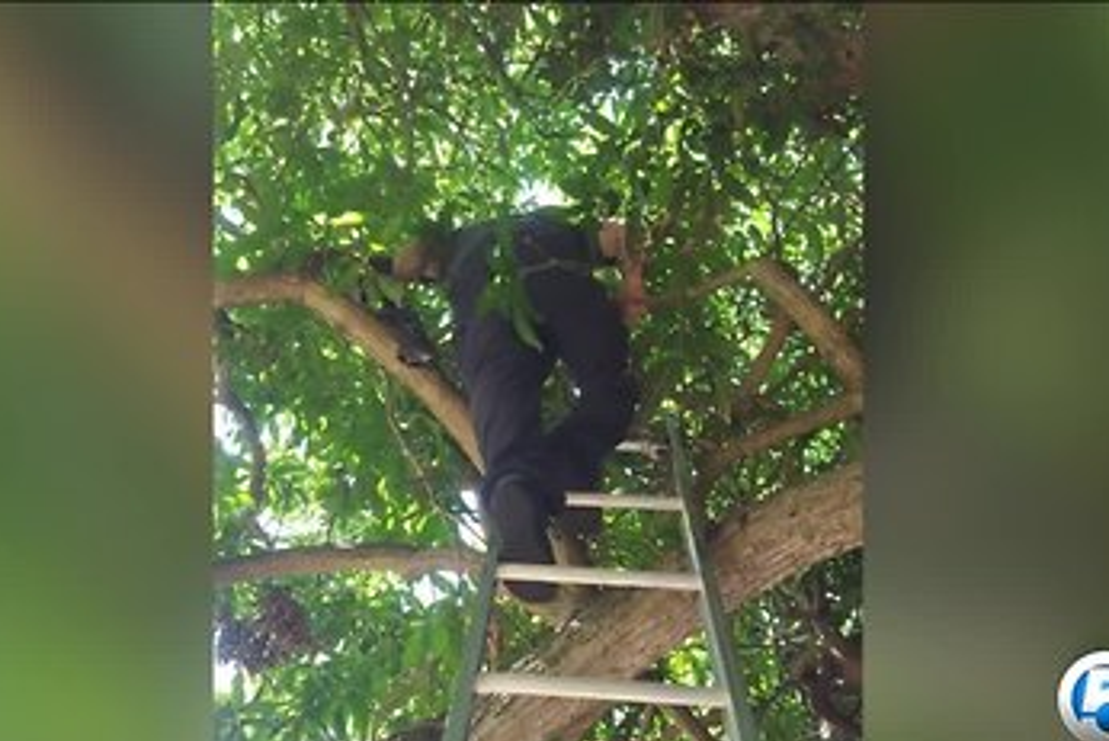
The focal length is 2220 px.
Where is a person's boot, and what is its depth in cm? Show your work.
Location: (520, 534)
Endpoints: (508, 476), (536, 601)
Span in the image = sqrt((536 - 508)^2 + (601 - 476)^2) = 128 px
Physical span ≈ 24.7 cm
Depth = focal length * physical span / span in the image = 2220 * 24.7 / 128 = 428.4 cm
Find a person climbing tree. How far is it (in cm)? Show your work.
Location: (527, 360)
Endpoints: (524, 216), (552, 598)
Span in the image = sqrt((552 - 524)^2 + (598 - 216)^2) = 383 px
Physical span ≈ 73.6 cm
Depth = focal length * physical span / span in the image = 2220 * 73.6 / 383 = 426.6 cm
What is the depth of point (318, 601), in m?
4.36
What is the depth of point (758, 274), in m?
4.30
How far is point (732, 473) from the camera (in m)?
4.38
